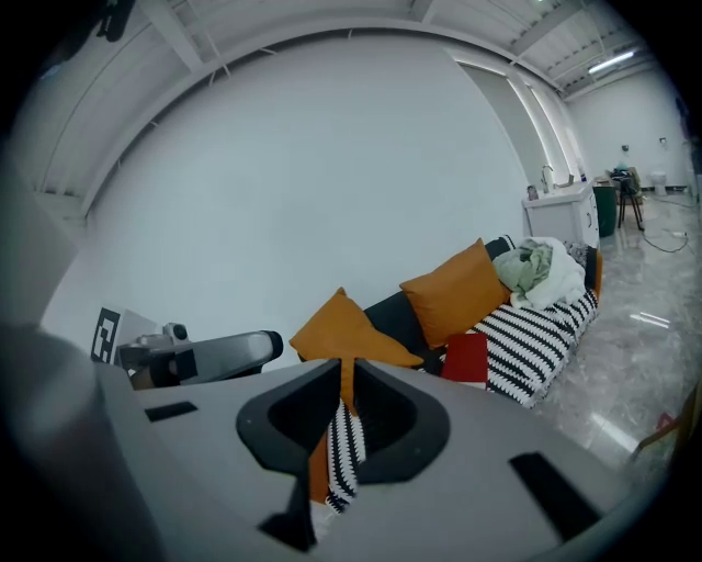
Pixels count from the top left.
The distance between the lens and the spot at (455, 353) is 59.6 cm.
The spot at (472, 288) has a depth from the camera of 70.5 cm.
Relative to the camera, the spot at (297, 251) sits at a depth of 82.0 cm.
